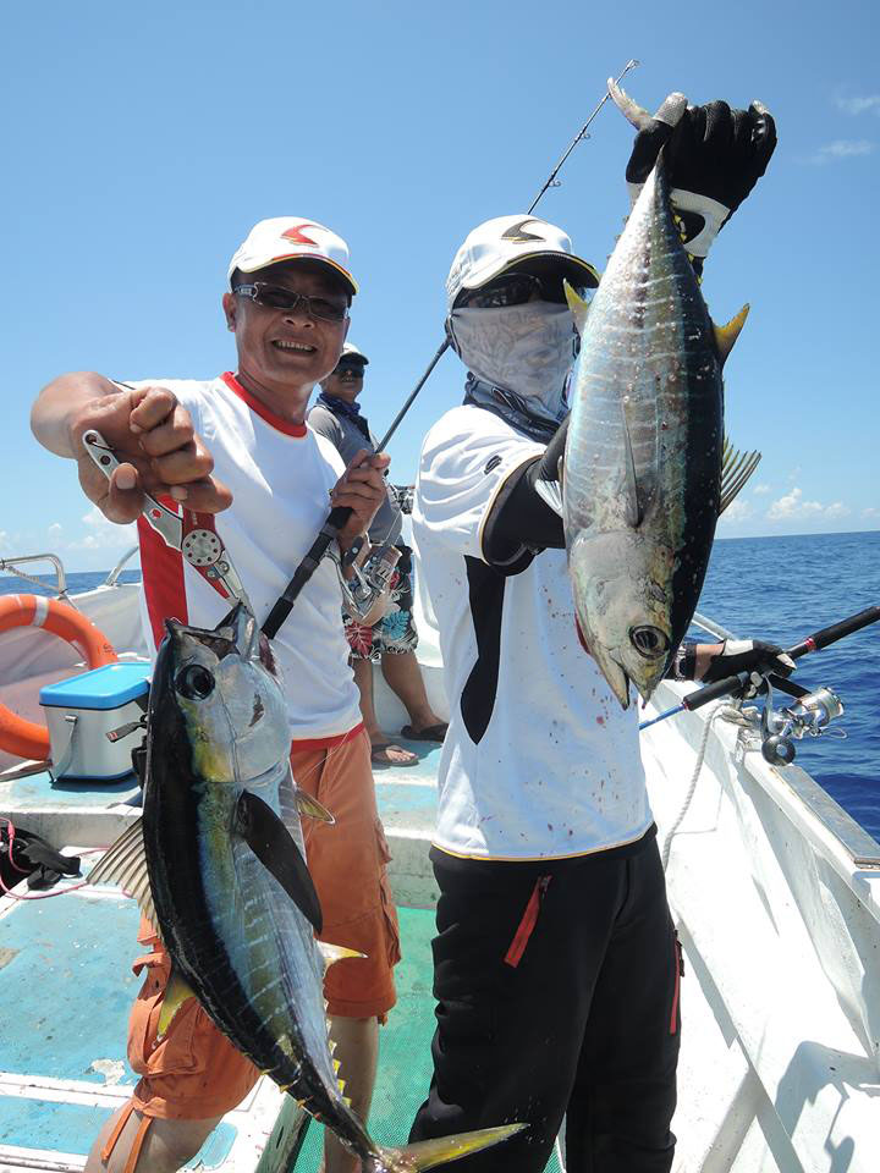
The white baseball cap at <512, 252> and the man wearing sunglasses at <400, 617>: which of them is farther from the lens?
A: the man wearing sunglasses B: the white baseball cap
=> A
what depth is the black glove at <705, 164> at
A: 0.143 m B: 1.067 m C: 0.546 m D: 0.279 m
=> B
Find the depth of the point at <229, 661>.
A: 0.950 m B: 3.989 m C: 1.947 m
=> A
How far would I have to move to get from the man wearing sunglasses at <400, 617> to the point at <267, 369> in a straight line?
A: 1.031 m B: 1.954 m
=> B
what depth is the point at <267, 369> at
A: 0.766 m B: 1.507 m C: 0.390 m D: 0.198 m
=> B
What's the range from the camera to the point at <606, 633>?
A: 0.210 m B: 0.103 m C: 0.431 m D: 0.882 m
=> D
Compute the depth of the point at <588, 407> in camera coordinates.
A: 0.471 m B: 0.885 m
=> B
